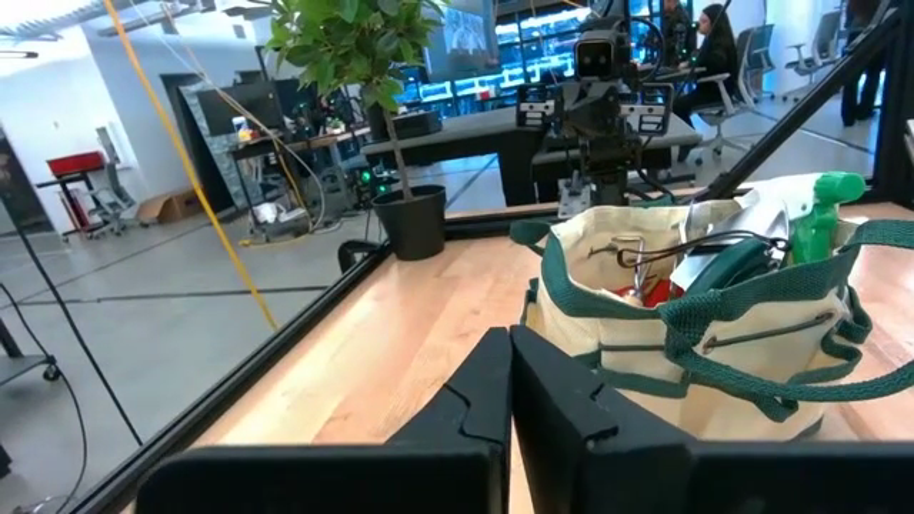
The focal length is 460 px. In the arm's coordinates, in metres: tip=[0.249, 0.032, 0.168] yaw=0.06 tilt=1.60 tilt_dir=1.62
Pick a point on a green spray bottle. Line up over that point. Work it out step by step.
Green spray bottle: at (839, 187)
Where the gripper would land: below the image
Error right in the image ≈ 0.168 m
Error up in the image ≈ 0.118 m
Image right, in the arm's axes = (cos(yaw), sin(yaw)) = (cos(0.06), sin(0.06)) = (0.998, 0.060)
Image up, in the arm's axes = (-sin(yaw), cos(yaw)) = (-0.060, 0.998)
Move = error right × image right + error up × image up = 0.168 × (0.998, 0.060) + 0.118 × (-0.060, 0.998) = (0.161, 0.128) m
New position = tip + move = (0.249, 0.032) + (0.161, 0.128) = (0.410, 0.160) m
Distance to move = √(0.161² + 0.128²) = 0.206 m
Already lined up (within 0.02 m)? 0.206 ≥ 0.02, so no
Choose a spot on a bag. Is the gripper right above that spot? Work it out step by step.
Bag: at (729, 359)
Where the gripper would land: below the image
Error right in the image ≈ 0.103 m
Error up in the image ≈ 0.090 m
Image right, in the arm's axes = (cos(yaw), sin(yaw)) = (cos(0.06), sin(0.06)) = (0.998, 0.060)
Image up, in the arm's axes = (-sin(yaw), cos(yaw)) = (-0.060, 0.998)
Move = error right × image right + error up × image up = 0.103 × (0.998, 0.060) + 0.090 × (-0.060, 0.998) = (0.097, 0.096) m
New position = tip + move = (0.249, 0.032) + (0.097, 0.096) = (0.346, 0.128) m
Distance to move = √(0.097² + 0.096²) = 0.136 m
Lined up (within 0.02 m)? 0.136 ≥ 0.02, so no
